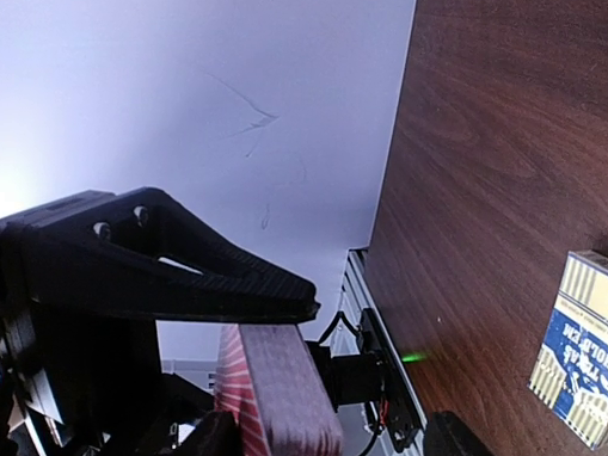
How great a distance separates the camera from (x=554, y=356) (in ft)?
0.63

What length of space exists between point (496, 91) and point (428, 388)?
290 millimetres

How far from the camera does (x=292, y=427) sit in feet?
0.23

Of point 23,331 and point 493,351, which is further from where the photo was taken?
point 493,351

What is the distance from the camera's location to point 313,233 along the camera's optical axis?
61.4 cm

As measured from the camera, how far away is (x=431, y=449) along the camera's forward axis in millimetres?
77

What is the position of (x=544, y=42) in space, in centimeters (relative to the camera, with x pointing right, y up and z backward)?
(15.9, 12.4, -21.7)

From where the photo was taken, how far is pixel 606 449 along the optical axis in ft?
0.52

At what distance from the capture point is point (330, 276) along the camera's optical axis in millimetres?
663

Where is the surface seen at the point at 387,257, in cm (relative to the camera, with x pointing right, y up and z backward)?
(10.4, -3.7, -49.8)

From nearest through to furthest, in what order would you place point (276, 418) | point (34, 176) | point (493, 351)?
point (276, 418) < point (493, 351) < point (34, 176)

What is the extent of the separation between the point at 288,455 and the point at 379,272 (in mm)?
466

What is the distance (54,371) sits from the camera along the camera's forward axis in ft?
0.35

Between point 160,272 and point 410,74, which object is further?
point 410,74

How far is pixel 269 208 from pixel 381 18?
0.30 meters

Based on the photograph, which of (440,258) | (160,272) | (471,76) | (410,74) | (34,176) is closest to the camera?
(160,272)

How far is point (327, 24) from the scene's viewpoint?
449mm

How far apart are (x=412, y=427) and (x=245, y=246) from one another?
35.5 centimetres

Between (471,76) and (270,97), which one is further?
(270,97)

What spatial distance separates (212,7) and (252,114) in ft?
0.48

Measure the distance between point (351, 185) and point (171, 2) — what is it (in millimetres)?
349

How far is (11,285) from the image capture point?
98mm

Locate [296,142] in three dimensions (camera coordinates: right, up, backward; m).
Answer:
(-0.010, 0.114, -0.534)
